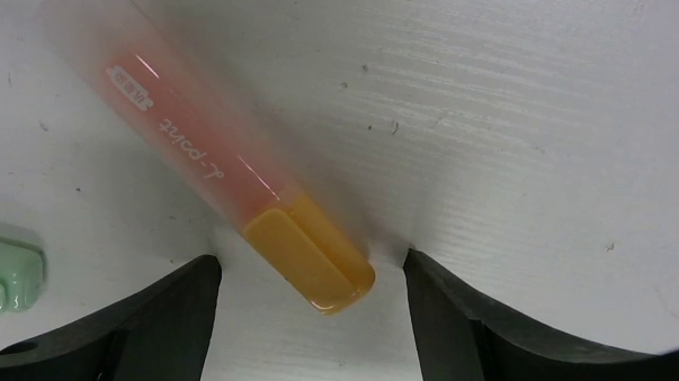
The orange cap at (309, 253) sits 1.5 centimetres from the gripper's fingertips.
